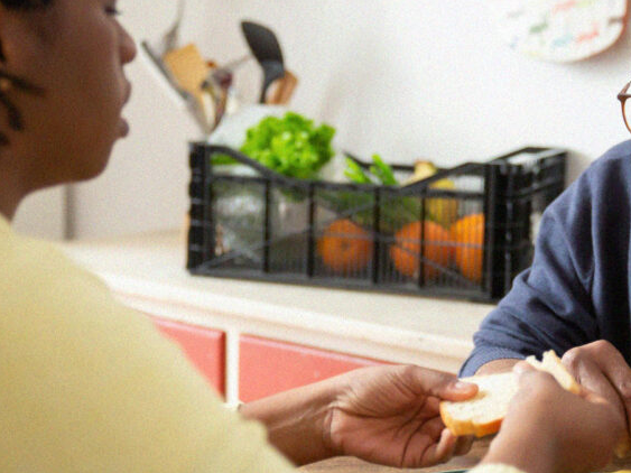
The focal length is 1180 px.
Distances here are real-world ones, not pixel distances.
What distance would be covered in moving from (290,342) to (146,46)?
1.00 meters

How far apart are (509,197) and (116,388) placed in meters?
1.67

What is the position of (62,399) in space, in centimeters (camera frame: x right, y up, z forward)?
(-15, -10, 71)

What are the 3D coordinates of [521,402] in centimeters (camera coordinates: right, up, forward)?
(18, -15, 103)

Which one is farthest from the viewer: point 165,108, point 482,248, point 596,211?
point 165,108

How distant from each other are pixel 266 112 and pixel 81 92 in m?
1.88

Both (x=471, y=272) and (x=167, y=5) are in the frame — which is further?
(x=167, y=5)

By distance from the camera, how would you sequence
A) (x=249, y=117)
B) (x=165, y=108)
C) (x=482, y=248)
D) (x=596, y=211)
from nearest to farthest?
(x=596, y=211), (x=482, y=248), (x=249, y=117), (x=165, y=108)

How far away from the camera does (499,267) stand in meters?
2.34

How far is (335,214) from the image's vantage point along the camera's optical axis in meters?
2.52

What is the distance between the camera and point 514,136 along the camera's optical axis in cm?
267

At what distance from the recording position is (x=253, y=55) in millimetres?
2973

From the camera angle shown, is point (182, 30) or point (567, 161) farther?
point (182, 30)

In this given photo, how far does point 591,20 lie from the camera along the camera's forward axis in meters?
2.47

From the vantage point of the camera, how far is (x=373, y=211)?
2444 millimetres

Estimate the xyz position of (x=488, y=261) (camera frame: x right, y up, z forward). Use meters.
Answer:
(0.34, -0.05, 2.33)

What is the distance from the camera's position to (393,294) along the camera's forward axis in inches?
95.9

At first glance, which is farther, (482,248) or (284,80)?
(284,80)

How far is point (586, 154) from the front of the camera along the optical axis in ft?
8.36

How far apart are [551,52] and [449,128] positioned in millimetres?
356

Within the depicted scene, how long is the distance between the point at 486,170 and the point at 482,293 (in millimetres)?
246

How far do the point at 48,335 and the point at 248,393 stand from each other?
1736mm

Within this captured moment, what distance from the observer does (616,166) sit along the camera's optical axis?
71.8 inches
